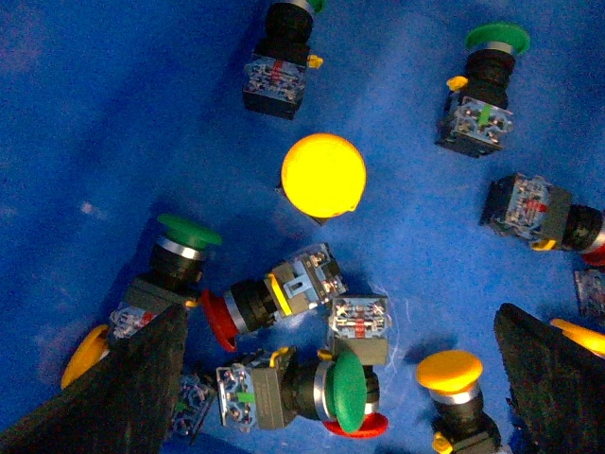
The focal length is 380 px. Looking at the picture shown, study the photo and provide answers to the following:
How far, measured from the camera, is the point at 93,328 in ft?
0.65

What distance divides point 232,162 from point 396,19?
0.481 ft

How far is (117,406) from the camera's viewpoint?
70 millimetres

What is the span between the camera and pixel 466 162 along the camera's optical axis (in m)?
0.24

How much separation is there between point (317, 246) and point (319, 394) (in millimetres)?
76

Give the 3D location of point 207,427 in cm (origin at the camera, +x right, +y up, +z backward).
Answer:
(-5.5, -11.3, -21.7)

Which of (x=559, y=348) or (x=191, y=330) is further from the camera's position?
(x=191, y=330)

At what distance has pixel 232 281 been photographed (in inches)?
8.80

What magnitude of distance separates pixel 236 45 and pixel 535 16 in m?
0.21

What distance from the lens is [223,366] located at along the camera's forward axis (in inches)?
7.88

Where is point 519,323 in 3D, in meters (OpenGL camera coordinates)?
(0.052, -0.022, -0.090)

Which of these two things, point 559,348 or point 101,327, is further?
point 101,327

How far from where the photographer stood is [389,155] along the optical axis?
0.785 ft

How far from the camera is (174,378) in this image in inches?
3.69

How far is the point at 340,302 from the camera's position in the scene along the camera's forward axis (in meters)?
0.20

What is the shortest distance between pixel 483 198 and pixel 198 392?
0.21 metres

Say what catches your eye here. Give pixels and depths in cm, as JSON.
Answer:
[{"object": "orange cap", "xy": [449, 372], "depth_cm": 20.5}, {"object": "red button", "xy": [218, 320], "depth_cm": 19.0}, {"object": "yellow cap", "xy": [324, 175], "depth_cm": 15.6}]
